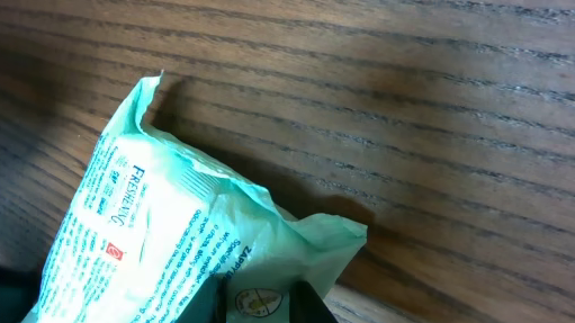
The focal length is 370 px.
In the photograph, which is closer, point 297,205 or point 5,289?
point 297,205

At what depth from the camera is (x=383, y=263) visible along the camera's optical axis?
0.102 meters

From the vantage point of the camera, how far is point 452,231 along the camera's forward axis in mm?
96

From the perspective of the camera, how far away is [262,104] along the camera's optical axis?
108 mm

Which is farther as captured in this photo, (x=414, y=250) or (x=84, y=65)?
(x=84, y=65)

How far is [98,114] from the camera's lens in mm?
127

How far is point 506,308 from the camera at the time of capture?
94mm

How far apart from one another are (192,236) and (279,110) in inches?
1.70

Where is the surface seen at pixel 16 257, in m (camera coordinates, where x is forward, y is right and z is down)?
(0.147, -0.115, 0.041)

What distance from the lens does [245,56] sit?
0.356ft

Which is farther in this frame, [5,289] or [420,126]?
[5,289]

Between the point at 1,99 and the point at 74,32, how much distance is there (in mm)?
47

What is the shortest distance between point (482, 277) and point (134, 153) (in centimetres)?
9.5

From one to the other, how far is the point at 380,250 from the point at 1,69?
15.8 centimetres

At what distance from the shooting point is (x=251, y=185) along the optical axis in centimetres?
9.3

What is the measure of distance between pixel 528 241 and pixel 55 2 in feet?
0.548

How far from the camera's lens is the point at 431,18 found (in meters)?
0.093

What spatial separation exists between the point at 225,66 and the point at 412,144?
0.059 m

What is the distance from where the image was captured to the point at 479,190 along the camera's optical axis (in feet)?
0.307

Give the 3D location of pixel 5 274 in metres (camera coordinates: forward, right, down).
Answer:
(0.137, -0.112, 0.045)

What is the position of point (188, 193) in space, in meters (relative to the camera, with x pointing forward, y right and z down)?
(0.090, -0.025, 0.008)
